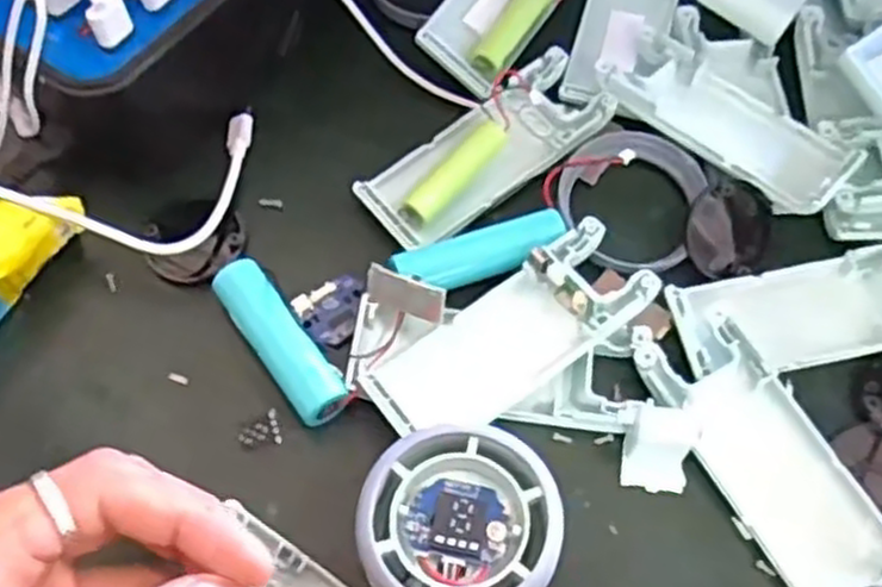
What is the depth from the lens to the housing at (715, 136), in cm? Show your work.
Opposite edges: (599, 71), (821, 210)
True size parallel to the image plane: about 10.4 cm
Size in pixels = sqrt((821 - 599)^2 + (210 - 71)^2) = 262 px
Focal length: about 910 px
Depth = focal length * true size / size in pixels = 910 * 10.4 / 262 = 36.1 cm
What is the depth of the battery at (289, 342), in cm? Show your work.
Opposite edges: (228, 263), (335, 416)
True size parallel to the image plane: about 6.7 cm
Size in pixels = sqrt((335 - 228)^2 + (416 - 263)^2) = 187 px
Depth = focal length * true size / size in pixels = 910 * 6.7 / 187 = 32.6 cm
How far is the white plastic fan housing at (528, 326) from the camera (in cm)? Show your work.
Opposite edges: (425, 428), (646, 270)
True size parallel to the image plane: about 9.6 cm
Size in pixels = sqrt((646 - 425)^2 + (428 - 270)^2) = 272 px
Depth = focal length * true size / size in pixels = 910 * 9.6 / 272 = 32.1 cm
